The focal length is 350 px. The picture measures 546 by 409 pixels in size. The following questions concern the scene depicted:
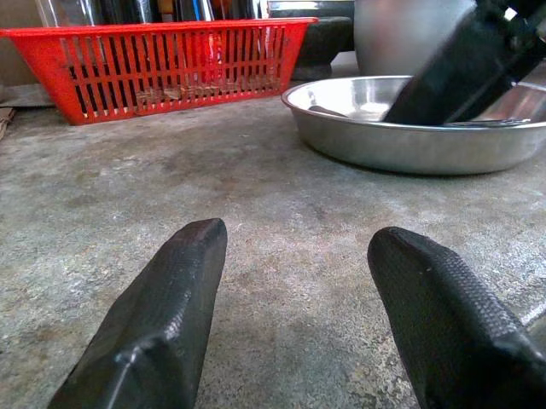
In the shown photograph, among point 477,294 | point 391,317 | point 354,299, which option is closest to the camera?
point 477,294

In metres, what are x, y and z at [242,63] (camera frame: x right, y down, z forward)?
(-0.037, -0.161, 0.387)

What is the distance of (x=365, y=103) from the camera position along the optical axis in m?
0.320

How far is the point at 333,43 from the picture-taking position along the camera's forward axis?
0.516 m

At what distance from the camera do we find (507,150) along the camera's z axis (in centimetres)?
18.7

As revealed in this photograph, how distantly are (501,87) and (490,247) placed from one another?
4.22 inches

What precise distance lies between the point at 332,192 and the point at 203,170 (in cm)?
8.6

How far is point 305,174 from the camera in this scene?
0.692ft

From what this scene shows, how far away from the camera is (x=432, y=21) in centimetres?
35.6

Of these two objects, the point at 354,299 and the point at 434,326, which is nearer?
the point at 434,326

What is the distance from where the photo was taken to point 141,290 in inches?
2.68

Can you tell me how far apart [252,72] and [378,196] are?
0.277 meters

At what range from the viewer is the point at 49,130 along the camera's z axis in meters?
0.325

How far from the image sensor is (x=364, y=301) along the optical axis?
0.116 meters

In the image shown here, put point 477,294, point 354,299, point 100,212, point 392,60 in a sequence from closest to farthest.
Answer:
point 477,294
point 354,299
point 100,212
point 392,60

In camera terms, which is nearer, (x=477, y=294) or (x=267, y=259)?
(x=477, y=294)

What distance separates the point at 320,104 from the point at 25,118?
32.1cm

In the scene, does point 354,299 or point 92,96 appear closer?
point 354,299

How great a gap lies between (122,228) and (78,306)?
5.0cm

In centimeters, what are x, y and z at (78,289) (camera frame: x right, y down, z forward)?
(-7.2, 3.0, 12.6)

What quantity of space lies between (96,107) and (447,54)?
0.311 m

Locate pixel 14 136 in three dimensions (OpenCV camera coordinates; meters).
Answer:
(-0.235, -0.063, 0.311)

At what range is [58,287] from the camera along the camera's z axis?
12.8cm
